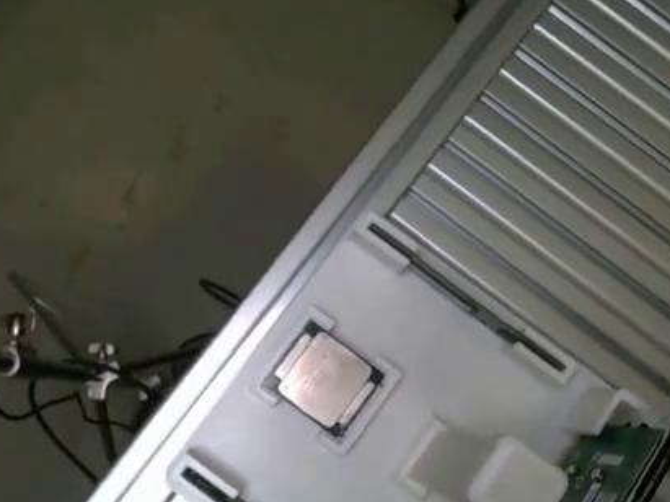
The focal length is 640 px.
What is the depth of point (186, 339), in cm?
121.4
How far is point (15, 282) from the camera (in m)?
1.218
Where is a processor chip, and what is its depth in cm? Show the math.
Pixel: (325, 380)
Opposite edges: (289, 353), (361, 406)
Apparent span = sqrt((361 - 289)^2 + (406 - 353)^2) = 89 px
True span ≈ 4.9 cm
Distance = focal length * true span / apparent span = 640 * 4.9 / 89 = 35.2 cm
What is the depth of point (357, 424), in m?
0.353
